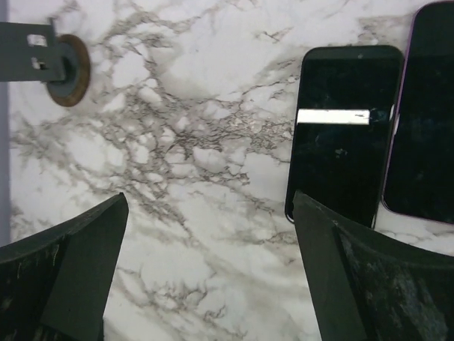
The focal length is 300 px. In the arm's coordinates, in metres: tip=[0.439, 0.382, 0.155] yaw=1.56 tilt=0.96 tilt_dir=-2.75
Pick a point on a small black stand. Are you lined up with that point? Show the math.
Small black stand: pixel (17, 52)
Going straight down, the gripper lands at: (286, 182)
Gap right in the picture ≈ -0.269 m
Gap up in the picture ≈ 0.141 m
Picture right, in the arm's axes = (cos(yaw), sin(yaw)) = (cos(1.56), sin(1.56)) = (0.011, 1.000)
Picture up, in the arm's axes = (-sin(yaw), cos(yaw)) = (-1.000, 0.011)
Move = gap right * picture right + gap up * picture up = -0.269 * (0.011, 1.000) + 0.141 * (-1.000, 0.011) = (-0.144, -0.267) m
New position = tip + move = (0.439, 0.382) + (-0.144, -0.267) = (0.295, 0.115) m
Length of the move = sqrt((-0.144)^2 + (-0.267)^2) = 0.303 m
Lined up (within 0.02 m)? 0.303 >= 0.02, so no
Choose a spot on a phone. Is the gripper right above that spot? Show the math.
Phone: pixel (348, 82)
Going straight down, the gripper lands at: (286, 182)
Gap right in the picture ≈ 0.053 m
Gap up in the picture ≈ 0.078 m
Picture right, in the arm's axes = (cos(yaw), sin(yaw)) = (cos(1.56), sin(1.56)) = (0.011, 1.000)
Picture up, in the arm's axes = (-sin(yaw), cos(yaw)) = (-1.000, 0.011)
Move = gap right * picture right + gap up * picture up = 0.053 * (0.011, 1.000) + 0.078 * (-1.000, 0.011) = (-0.077, 0.054) m
New position = tip + move = (0.439, 0.382) + (-0.077, 0.054) = (0.362, 0.436) m
Length of the move = sqrt((-0.077)^2 + 0.054^2) = 0.094 m
Lined up (within 0.02 m)? 0.094 >= 0.02, so no
